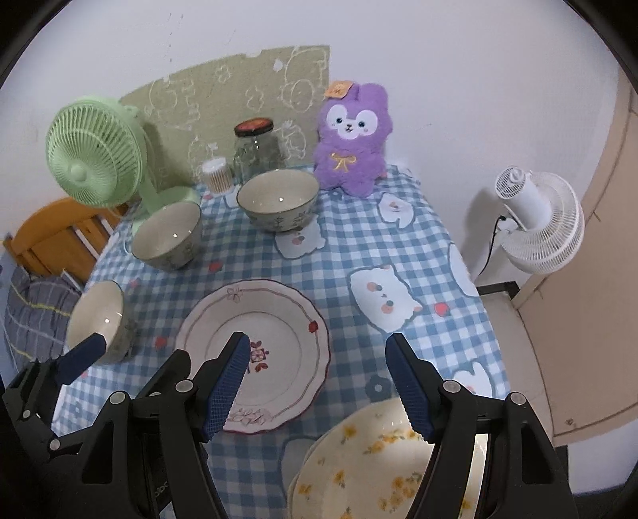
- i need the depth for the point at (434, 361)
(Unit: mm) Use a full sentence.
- In this image, the depth of the point at (434, 361) is roughly 248mm.
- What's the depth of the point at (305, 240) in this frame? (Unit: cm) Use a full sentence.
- The distance between the lens and the point at (305, 240) is 37.1cm.
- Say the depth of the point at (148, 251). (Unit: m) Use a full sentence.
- The estimated depth of the point at (148, 251) from the camera is 0.324m.
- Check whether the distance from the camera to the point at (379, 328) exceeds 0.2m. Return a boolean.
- True
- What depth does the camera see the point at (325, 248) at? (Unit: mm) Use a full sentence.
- The camera sees the point at (325, 248) at a depth of 355mm.
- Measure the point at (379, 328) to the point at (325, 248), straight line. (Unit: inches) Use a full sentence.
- The Euclidean distance from the point at (379, 328) to the point at (325, 248) measures 5.5in.
